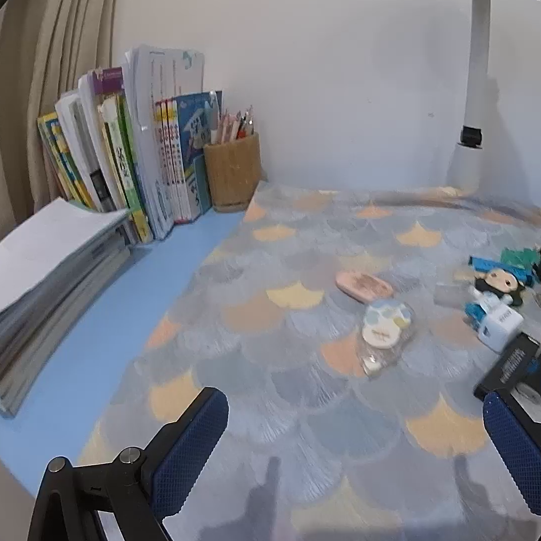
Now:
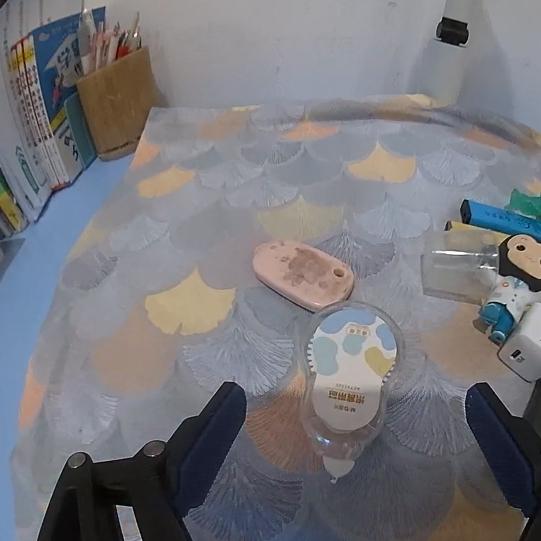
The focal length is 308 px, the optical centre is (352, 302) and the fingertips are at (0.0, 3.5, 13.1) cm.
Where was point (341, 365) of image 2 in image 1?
[380, 321]
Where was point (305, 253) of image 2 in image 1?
[366, 276]
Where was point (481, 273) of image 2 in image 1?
[469, 292]
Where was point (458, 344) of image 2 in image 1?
[452, 329]
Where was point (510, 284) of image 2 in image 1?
[485, 295]
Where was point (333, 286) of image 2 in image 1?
[380, 292]
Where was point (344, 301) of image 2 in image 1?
[386, 298]
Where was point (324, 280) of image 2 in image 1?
[375, 289]
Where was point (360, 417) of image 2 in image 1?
[386, 342]
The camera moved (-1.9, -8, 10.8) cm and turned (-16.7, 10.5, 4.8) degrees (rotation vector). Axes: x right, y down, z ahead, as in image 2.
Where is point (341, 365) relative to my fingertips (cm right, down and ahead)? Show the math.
Same point in image 1: (380, 321)
Lens distortion: small
Corrected for the turn = (380, 321) rotated by (16.7, -10.5, -4.8) degrees = (321, 230)
Shift in y = 230 - 365 = -135 px
Pixels from centre = 230 - 302 = -72 px
Depth = (focal length * move down - pixels from centre * move ahead) / shift = (308 * (-8) - (-72) * 10.8) / (-135) = (-2464 - (-777.6)) / (-135) = -1686.4 / (-135) = 12.5 cm
Right of the camera = (x - centre x) * depth / focal length = (341 - 352) * 12.5 / 308 = -0.4 cm
Down from the camera = (y - centre y) * depth / focal length = (365 - 302) * 12.5 / 308 = 2.6 cm
Offset = (right, down, depth) - fingertips = (-0.4, 2.6, 12.5) - (0.0, 3.5, 13.1) = (-0.4, -0.9, -0.6) cm
If I closed now, would that point be between the fingertips? maybe
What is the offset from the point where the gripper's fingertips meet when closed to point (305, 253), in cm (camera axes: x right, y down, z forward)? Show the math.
Same point in image 1: (366, 276)
Lens distortion: small
Corrected for the turn = (366, 276) rotated by (16.7, -10.5, -4.8) degrees = (301, 181)
Shift in y = 181 - 253 = -72 px
Pixels from centre = 181 - 302 = -121 px
Depth = (focal length * move down - pixels from centre * move ahead) / shift = (308 * (-8) - (-121) * 10.8) / (-72) = (-2464 - (-1306.8)) / (-72) = -1157.2 / (-72) = 16.1 cm
Right of the camera = (x - centre x) * depth / focal length = (305 - 352) * 16.1 / 308 = -2.5 cm
Down from the camera = (y - centre y) * depth / focal length = (253 - 302) * 16.1 / 308 = -2.6 cm
Offset = (right, down, depth) - fingertips = (-2.5, -2.6, 16.1) - (0.0, 3.5, 13.1) = (-2.5, -6.1, 3.0) cm
If I closed now, would that point be between the fingertips? no
